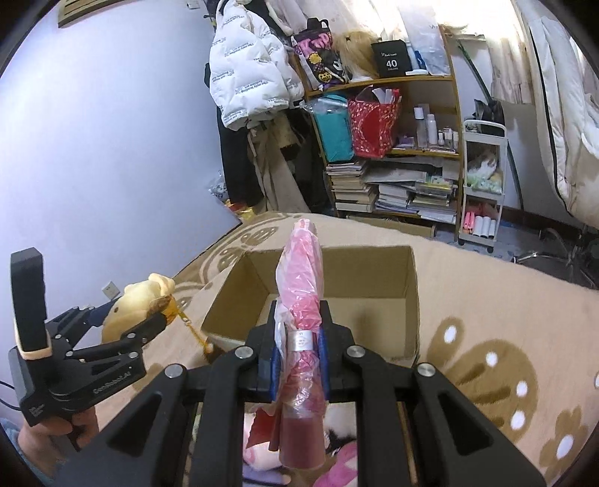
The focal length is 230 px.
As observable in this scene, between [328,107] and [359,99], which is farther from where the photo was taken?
[328,107]

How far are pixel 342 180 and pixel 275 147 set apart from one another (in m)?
0.387

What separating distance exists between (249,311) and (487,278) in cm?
41.3

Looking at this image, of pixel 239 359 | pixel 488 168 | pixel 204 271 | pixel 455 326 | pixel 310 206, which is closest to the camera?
pixel 239 359

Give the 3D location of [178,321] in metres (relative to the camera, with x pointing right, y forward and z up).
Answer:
(-0.259, 0.432, -0.156)

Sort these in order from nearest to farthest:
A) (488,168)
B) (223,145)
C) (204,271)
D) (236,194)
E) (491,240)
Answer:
(204,271) → (488,168) → (491,240) → (223,145) → (236,194)

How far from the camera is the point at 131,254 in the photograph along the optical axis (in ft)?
3.411

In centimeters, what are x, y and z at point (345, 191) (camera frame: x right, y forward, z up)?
(23.9, 114.8, 29.5)

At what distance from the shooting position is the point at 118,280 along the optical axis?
0.999 m

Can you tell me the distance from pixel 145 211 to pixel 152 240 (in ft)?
0.553

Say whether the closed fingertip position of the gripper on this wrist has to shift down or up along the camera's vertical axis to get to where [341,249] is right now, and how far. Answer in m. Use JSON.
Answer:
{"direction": "up", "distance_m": 0.036}

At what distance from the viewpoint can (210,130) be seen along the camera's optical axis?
1.180 metres

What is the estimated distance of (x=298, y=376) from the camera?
81mm

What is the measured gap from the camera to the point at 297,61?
79.4 cm

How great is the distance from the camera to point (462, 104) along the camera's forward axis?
0.724 m

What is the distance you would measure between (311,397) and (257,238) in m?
0.561

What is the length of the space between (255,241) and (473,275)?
517mm

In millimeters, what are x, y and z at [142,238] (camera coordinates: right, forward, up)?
(-864, 1068, 55)

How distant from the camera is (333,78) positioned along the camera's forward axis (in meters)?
0.828

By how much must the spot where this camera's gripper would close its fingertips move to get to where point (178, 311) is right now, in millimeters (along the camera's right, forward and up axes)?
(-125, 81, -28)

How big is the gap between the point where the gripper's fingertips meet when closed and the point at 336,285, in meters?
0.223

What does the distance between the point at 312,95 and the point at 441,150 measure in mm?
629

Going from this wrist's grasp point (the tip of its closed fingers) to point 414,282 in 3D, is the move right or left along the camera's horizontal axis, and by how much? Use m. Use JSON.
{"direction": "right", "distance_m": 0.124}

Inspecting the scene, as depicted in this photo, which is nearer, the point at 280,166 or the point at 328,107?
the point at 328,107

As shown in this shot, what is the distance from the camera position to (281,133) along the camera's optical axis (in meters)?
1.085

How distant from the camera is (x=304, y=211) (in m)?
1.280

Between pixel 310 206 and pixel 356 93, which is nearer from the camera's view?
pixel 356 93
